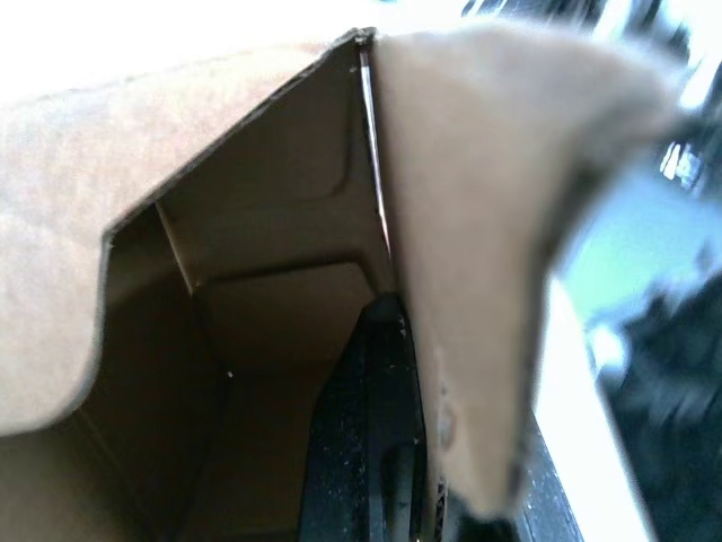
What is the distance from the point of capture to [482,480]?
2.13 inches

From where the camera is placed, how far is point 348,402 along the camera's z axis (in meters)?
0.060

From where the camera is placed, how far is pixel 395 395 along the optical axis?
6.1cm

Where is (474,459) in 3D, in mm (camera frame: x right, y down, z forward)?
(14, 24, 55)

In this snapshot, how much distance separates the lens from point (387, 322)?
0.241 ft

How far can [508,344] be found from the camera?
8.8 cm

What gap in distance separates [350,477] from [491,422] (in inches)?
0.75

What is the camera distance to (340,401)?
0.061 m

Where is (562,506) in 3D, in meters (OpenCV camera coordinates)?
(0.023, 0.028, 0.051)

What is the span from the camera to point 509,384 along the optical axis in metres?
0.060

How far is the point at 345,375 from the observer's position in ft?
0.211

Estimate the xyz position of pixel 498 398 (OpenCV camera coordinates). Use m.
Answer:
(0.018, 0.017, 0.059)

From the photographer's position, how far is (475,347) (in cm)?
8.5
